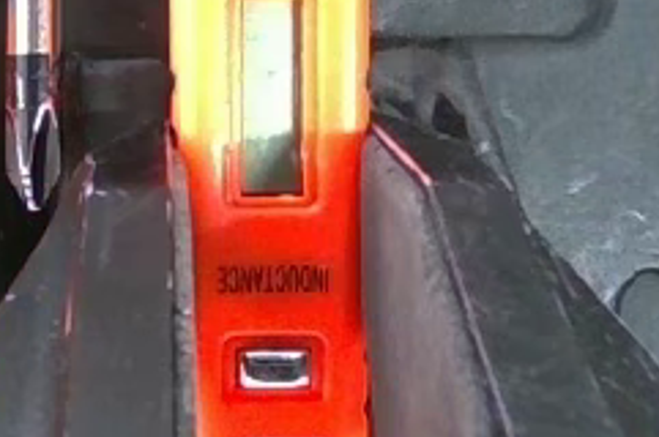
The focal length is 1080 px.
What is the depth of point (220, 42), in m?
0.09
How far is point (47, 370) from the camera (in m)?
0.07
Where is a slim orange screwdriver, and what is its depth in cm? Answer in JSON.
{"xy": [263, 127], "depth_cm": 9.3}
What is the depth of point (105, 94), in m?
0.11
